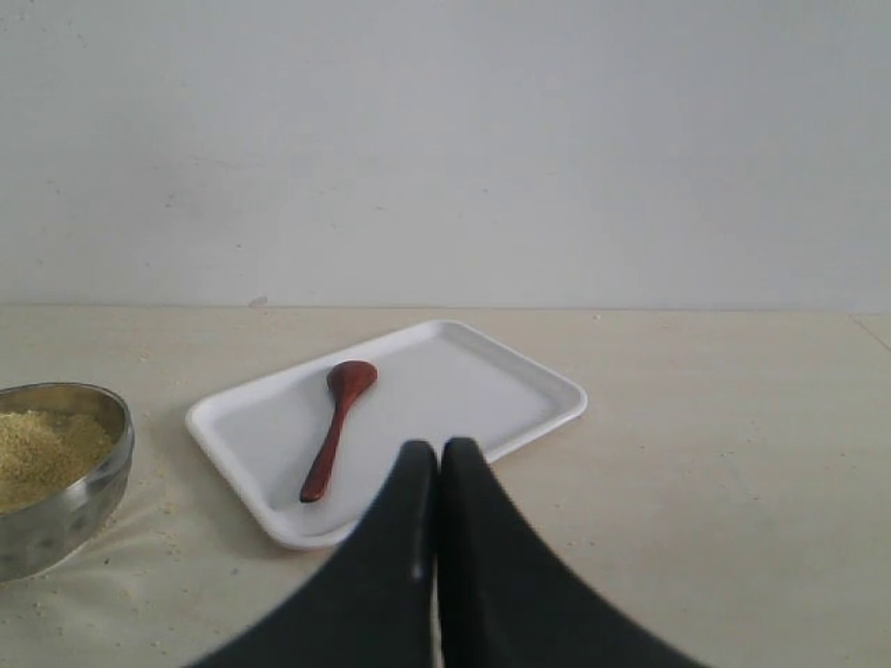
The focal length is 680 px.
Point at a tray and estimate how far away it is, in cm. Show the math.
Position in the image: (543, 397)
Opposite edges: (231, 485), (550, 369)
Size in the image = √((550 − 231)² + (485 − 369)²) = 339 px
Physical size ≈ 26.5 cm
Depth = focal length × physical size / size in the image = 680 × 26.5 / 339 = 53.2 cm
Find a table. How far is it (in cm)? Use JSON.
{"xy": [724, 461], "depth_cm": 47.3}
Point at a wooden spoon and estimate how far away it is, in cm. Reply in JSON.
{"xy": [336, 425], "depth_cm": 50.4}
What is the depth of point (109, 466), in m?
0.376
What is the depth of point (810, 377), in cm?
57.2
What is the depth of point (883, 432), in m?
0.502
